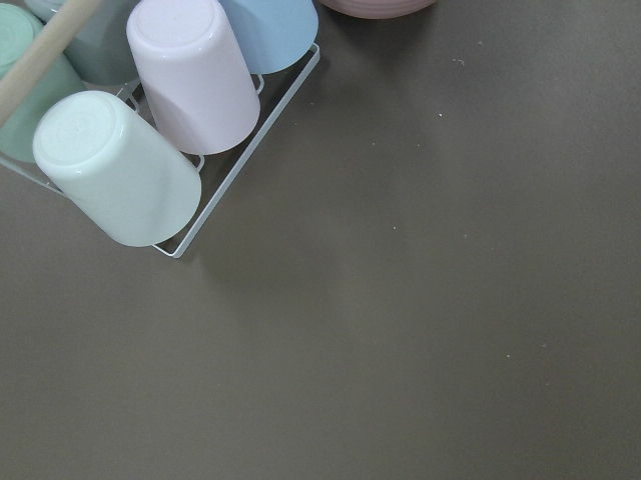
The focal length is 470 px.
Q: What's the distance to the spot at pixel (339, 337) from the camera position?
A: Roughly 38.2 centimeters from the viewpoint.
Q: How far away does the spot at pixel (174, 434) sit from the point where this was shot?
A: Close to 37.3 centimeters.
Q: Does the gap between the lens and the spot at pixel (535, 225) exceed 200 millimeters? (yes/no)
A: yes
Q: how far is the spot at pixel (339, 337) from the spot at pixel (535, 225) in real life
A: Around 19.0 centimeters.
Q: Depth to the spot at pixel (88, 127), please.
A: It's about 24.9 centimeters away.
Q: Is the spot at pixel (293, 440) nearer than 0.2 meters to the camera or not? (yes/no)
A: no
